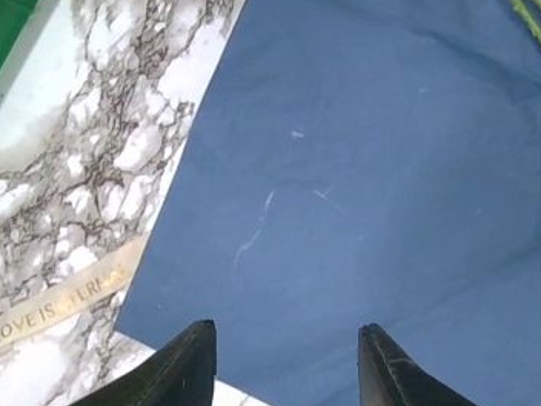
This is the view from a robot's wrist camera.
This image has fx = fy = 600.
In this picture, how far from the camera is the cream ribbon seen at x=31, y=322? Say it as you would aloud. Seventeen inches.
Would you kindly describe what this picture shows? A two-fingered black gripper is above a dark blue cloth lying on a white and grey marble-patterned surface, with a cream ribbon bearing printed lettering at the left and bits of green at the top corners.
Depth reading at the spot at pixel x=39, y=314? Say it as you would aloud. Seventeen inches.
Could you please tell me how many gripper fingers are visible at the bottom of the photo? There are two gripper fingers visible.
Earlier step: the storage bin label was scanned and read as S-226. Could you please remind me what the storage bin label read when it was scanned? The storage bin label read S-226.
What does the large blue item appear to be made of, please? Fabric, by the look of it
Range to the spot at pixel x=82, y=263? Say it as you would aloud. Seventeen inches.
